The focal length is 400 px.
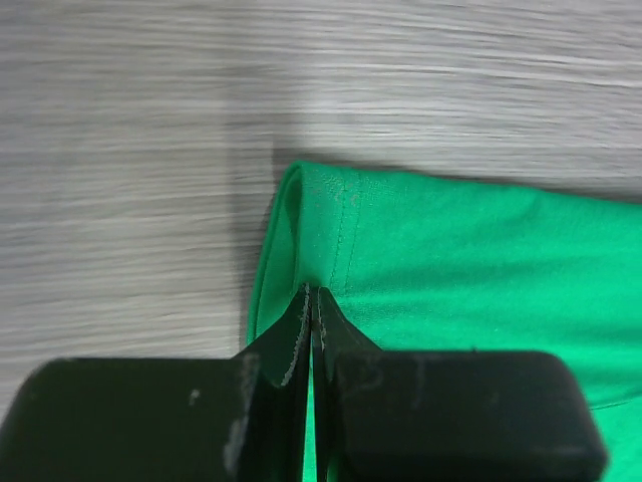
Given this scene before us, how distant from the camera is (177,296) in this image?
0.143 metres

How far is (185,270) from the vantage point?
0.140m

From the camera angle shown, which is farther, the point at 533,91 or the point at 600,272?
the point at 600,272

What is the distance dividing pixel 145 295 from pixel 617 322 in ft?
0.717

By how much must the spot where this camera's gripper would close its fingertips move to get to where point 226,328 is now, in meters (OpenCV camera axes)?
(-0.034, 0.015, 0.004)

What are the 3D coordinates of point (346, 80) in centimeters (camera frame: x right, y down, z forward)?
(0.8, -5.2, 12.6)

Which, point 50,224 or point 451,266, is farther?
point 451,266

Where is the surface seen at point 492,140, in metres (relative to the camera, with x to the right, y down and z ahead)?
(0.063, -0.038, 0.145)

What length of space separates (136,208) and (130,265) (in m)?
0.021

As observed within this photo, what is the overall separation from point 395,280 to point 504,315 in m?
0.058

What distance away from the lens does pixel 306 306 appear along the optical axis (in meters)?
0.117

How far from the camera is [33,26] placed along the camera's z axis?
0.103m

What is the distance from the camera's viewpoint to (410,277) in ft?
0.518

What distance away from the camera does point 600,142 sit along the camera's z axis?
0.511 ft

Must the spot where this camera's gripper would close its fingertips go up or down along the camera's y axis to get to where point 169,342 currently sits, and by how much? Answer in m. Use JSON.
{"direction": "down", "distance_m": 0.020}

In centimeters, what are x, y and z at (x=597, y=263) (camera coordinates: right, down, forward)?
(12.5, 0.9, 17.6)

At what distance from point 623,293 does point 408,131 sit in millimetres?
140

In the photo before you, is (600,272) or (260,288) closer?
(260,288)

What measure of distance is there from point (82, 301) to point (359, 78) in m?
0.121

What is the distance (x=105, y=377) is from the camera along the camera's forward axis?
3.3 centimetres

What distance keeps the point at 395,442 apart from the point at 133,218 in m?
0.122

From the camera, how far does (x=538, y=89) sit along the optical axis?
0.464ft

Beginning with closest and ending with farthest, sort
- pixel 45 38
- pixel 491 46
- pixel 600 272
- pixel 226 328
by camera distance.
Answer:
pixel 45 38
pixel 491 46
pixel 226 328
pixel 600 272

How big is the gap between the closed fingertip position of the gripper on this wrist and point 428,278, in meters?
0.048

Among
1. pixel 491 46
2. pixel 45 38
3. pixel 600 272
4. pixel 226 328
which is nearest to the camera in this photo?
pixel 45 38

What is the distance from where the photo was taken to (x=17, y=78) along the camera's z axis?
10.7 cm

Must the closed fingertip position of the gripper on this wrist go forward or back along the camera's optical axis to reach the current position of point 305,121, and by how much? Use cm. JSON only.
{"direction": "back", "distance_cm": 2.1}
